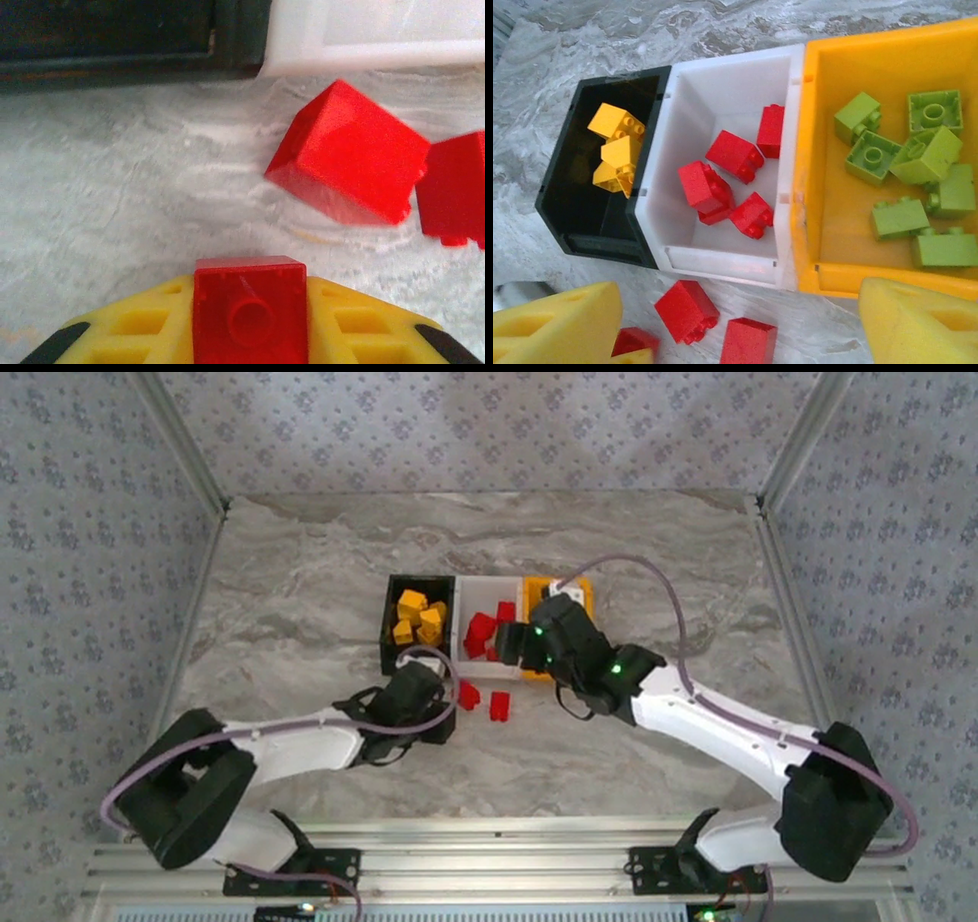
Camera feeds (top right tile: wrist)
Operator: Along the gripper's pointing direction, how far is the fingertip plane from the black container at [585, 228]?
A) 4 inches
B) 8 inches
Robot: B
Operator: Does reaching the black container at [585, 228] mean moving the hand left or right?
A) right
B) left
Robot: B
Operator: Tell me the gap between the fingertips and the white container at [721, 262].
A) 22 inches
B) 5 inches
C) 11 inches
Robot: B
Operator: Where's the orange-yellow container at [804, 190] relative to the claw, left or right?
A) right
B) left
Robot: A
Operator: Tool tip moves 5 inches along its heading. Still short of the orange-yellow container at [804, 190] afterwards?
A) No
B) Yes
Robot: A
